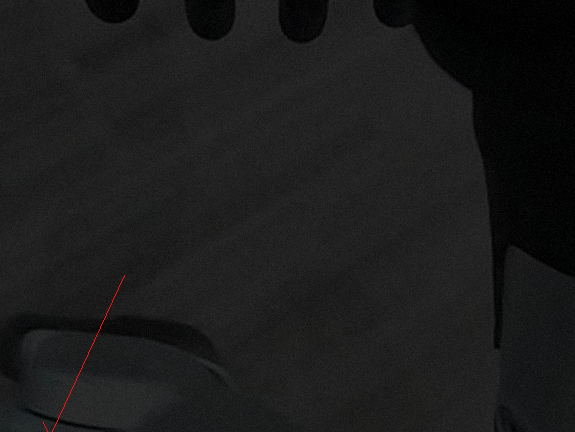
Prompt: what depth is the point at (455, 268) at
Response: 26.4 inches

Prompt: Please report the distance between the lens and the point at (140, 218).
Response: 23.1 inches

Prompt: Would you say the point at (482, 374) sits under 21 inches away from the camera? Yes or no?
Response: No

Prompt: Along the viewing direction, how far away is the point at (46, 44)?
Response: 22.7 inches

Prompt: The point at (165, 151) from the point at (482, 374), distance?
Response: 15.6 inches

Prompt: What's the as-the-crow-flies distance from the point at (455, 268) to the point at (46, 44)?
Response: 18.2 inches

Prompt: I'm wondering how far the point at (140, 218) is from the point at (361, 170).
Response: 9.0 inches

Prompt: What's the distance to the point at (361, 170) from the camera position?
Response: 25.6 inches

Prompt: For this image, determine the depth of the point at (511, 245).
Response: 3.0 inches

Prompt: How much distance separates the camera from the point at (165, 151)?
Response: 23.6 inches

